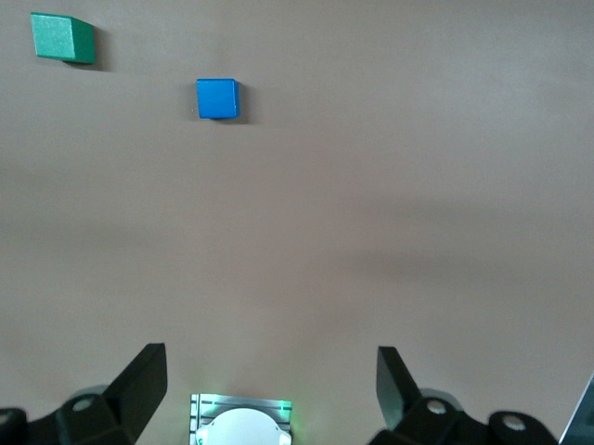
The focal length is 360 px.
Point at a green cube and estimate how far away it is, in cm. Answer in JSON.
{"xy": [62, 37], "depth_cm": 44.1}
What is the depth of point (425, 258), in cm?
60.9
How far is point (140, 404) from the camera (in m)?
0.126
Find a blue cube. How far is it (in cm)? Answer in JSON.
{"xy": [217, 93], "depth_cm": 46.7}
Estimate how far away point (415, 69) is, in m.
0.513
